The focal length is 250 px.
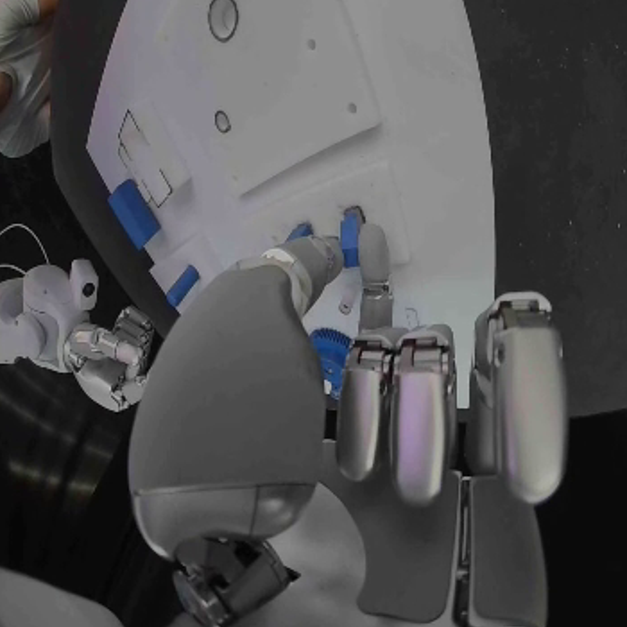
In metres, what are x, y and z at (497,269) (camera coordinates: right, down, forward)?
(0.112, -0.021, 0.123)

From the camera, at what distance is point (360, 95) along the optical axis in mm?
94

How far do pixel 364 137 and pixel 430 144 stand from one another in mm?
34

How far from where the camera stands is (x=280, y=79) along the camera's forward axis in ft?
0.336

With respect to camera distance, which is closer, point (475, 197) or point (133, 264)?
point (475, 197)

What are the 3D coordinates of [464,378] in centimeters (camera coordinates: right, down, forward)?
(13.4, 4.8, 19.0)

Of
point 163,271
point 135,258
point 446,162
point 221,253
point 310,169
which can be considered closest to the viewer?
point 446,162

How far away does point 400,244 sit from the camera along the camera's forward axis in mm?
134

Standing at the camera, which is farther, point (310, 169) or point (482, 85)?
point (310, 169)

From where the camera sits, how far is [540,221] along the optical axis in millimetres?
94

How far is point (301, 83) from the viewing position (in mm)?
100

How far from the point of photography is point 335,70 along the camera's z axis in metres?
0.091

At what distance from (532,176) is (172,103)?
0.774 feet

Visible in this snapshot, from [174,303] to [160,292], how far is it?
200mm

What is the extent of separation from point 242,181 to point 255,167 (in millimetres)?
16

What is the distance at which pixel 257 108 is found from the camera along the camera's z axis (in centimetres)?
11.7

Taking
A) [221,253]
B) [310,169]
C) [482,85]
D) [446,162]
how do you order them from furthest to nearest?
[221,253] > [310,169] > [446,162] > [482,85]

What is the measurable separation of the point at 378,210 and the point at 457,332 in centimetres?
9.9

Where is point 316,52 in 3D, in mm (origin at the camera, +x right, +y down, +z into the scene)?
(-1, -96, 89)

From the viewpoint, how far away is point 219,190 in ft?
0.582

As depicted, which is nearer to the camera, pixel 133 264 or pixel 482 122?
pixel 482 122

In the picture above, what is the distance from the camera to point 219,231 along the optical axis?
0.207m

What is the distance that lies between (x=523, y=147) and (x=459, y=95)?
0.039m
